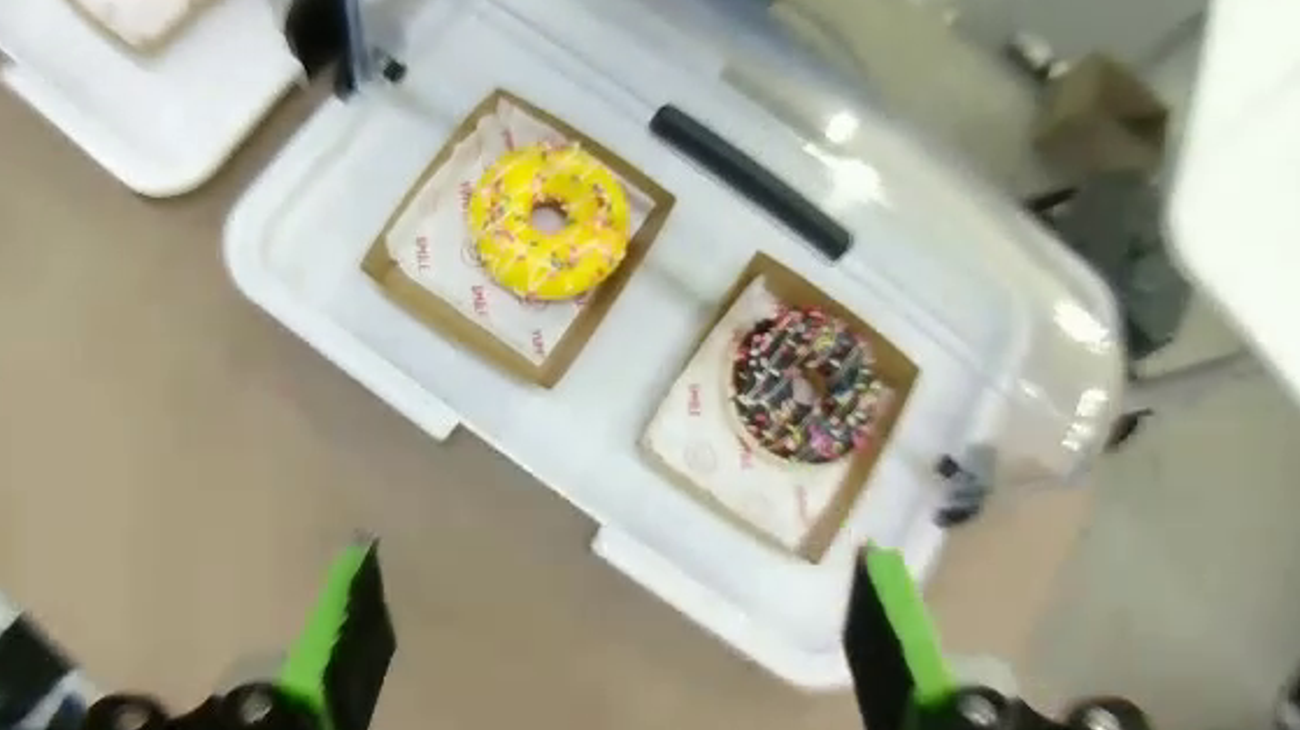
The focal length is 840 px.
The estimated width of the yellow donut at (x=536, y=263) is 9.2 centimetres.
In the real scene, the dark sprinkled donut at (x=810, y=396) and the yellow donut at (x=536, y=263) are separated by 17.6 centimetres, point to point.
